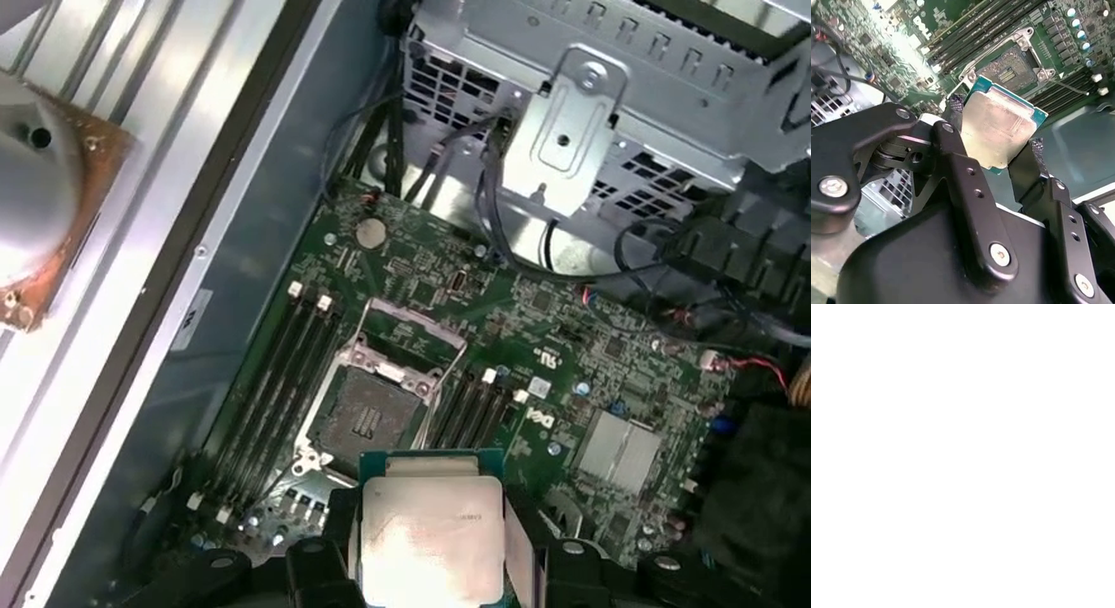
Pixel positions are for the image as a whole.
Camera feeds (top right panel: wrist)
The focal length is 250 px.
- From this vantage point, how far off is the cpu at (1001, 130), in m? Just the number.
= 0.143
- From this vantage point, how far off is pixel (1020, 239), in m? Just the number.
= 0.079
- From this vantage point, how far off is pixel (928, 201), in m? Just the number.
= 0.094
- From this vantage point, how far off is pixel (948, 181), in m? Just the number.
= 0.083
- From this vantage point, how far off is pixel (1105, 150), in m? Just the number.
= 0.247
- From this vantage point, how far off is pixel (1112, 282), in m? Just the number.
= 0.088
